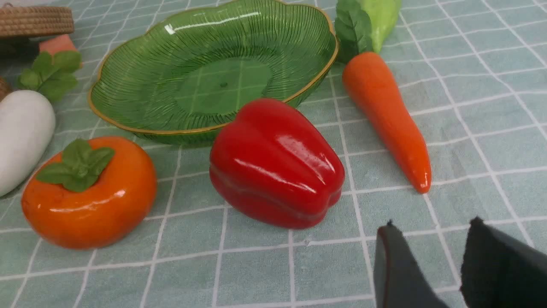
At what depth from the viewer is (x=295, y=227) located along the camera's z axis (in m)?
0.26

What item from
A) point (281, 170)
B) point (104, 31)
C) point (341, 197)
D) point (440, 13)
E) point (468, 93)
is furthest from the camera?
point (104, 31)

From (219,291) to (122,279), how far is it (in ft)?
0.23

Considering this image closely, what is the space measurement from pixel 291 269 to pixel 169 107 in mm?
237

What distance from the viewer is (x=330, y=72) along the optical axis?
1.321ft

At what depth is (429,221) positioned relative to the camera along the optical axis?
0.838 feet

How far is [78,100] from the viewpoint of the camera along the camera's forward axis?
1.476 feet

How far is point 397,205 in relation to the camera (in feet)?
0.88

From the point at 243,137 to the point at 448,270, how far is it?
5.80 inches

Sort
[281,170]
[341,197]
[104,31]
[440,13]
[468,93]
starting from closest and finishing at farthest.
[281,170] < [341,197] < [468,93] < [440,13] < [104,31]

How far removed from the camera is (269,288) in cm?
24.0

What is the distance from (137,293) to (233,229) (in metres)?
0.07

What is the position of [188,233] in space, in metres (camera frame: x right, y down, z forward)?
(-0.068, 0.053, 0.282)

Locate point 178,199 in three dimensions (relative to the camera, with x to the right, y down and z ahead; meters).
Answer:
(-0.082, 0.031, 0.309)

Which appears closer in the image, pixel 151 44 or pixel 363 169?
pixel 363 169

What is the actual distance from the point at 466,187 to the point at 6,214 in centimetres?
36.6

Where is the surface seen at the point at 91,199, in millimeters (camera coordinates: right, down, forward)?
(-123, 25, 252)

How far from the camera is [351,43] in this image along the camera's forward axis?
371 mm

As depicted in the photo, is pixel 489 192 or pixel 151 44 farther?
pixel 151 44

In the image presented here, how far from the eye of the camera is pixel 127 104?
0.41m

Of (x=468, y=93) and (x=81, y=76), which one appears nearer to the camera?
(x=468, y=93)

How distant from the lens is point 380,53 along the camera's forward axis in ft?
1.35
